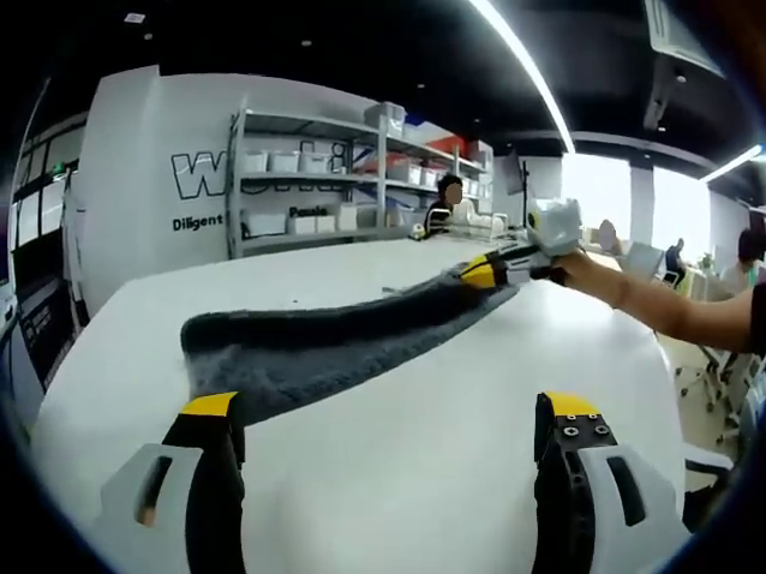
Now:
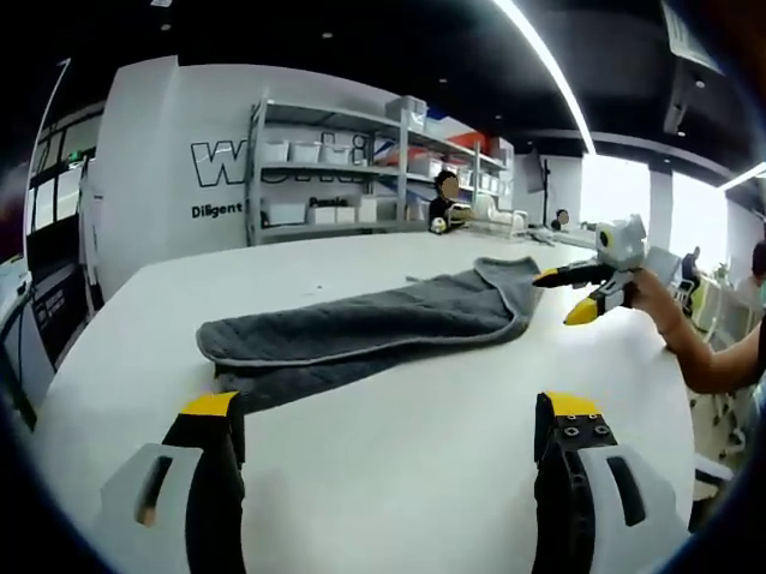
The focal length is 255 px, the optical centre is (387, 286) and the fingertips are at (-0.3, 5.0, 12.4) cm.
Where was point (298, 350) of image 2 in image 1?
[288, 357]
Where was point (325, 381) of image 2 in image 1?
[318, 389]
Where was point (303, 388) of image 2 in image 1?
[296, 397]
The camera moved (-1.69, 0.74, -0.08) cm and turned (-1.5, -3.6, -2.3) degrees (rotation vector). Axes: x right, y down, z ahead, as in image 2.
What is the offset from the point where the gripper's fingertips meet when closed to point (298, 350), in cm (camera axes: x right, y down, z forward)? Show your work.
Same point in image 1: (288, 357)
Lens distortion: too large to triangulate
Estimated depth ≈ 21.9 cm
Right of the camera ≈ -8.2 cm
Down from the camera ≈ 5.8 cm
Offset = (right, down, depth) - fingertips = (-8.2, 5.8, 21.9) - (-0.3, 5.0, 12.4) = (-7.9, 0.8, 9.5) cm
Between the fingers? no
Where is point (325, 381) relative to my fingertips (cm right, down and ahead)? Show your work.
Same point in image 1: (318, 389)
Lens distortion: too large to triangulate
Estimated depth ≈ 19.8 cm
Right of the camera ≈ -5.1 cm
Down from the camera ≈ 7.8 cm
Offset = (right, down, depth) - fingertips = (-5.1, 7.8, 19.8) - (-0.3, 5.0, 12.4) = (-4.8, 2.8, 7.4) cm
Between the fingers? no
